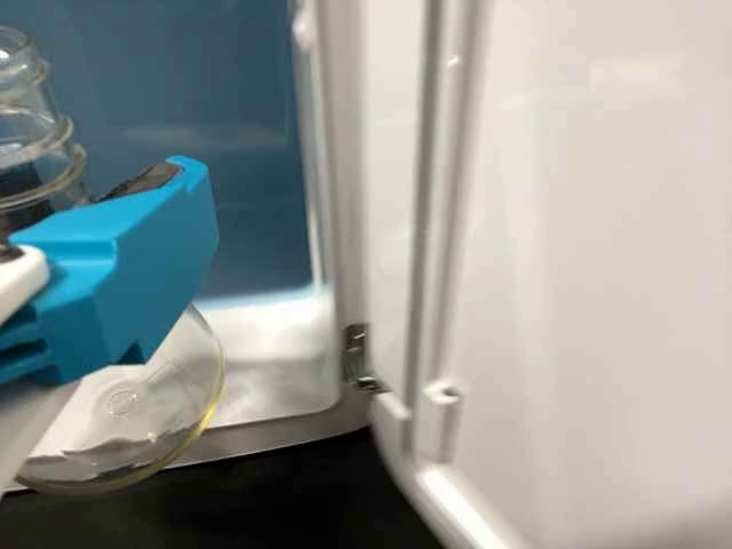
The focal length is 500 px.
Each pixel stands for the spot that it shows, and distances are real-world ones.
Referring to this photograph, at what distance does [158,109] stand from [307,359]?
20.9 centimetres

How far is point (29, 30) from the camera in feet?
0.984

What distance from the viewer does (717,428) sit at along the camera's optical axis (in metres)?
0.097

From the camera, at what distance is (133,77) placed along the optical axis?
329mm

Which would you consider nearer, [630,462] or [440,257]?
[630,462]

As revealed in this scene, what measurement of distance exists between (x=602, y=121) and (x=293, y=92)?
0.949 ft

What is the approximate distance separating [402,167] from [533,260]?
47 mm

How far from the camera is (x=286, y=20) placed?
12.84 inches

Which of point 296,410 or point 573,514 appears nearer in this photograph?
point 573,514

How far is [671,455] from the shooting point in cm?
10.8

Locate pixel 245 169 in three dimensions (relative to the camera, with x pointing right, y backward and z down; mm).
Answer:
(-88, -379, -80)

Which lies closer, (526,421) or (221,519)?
(526,421)

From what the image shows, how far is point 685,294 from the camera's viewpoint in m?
0.094

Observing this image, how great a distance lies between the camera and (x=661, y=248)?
0.310ft

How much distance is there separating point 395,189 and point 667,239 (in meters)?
0.077

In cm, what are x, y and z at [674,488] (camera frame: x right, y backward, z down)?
(6.9, -11.1, 4.7)

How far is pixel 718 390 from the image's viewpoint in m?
0.095

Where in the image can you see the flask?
[120, 423]

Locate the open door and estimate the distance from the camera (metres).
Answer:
(572, 275), 0.113 metres
